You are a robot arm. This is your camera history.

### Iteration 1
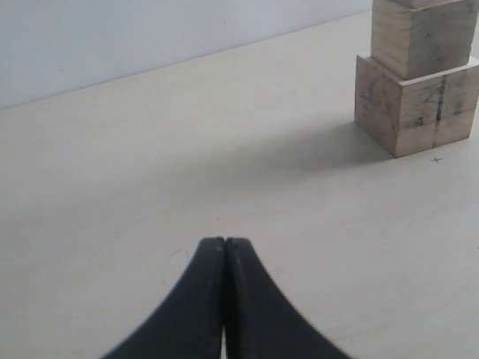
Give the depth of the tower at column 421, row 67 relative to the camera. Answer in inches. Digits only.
14.8
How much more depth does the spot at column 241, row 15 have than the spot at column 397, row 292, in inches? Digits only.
14.2
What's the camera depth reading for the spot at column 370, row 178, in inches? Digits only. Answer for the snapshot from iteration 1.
15.9

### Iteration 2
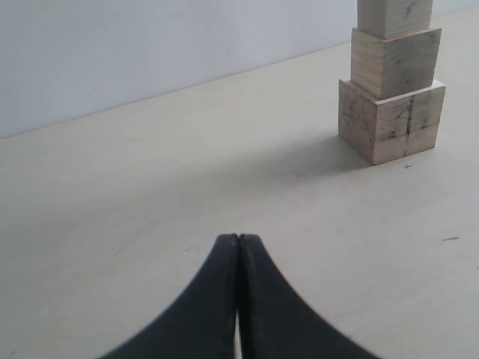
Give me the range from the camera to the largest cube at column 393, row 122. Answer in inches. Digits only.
15.6
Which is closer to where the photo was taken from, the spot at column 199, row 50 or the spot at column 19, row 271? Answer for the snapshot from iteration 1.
spot at column 19, row 271
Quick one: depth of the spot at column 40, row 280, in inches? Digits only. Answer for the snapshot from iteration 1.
14.1
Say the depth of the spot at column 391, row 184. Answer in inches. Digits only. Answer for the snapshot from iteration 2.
15.4
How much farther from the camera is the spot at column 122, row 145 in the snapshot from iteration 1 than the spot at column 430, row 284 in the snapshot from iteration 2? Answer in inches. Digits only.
8.5
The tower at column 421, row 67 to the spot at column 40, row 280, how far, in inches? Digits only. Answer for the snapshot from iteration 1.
14.5
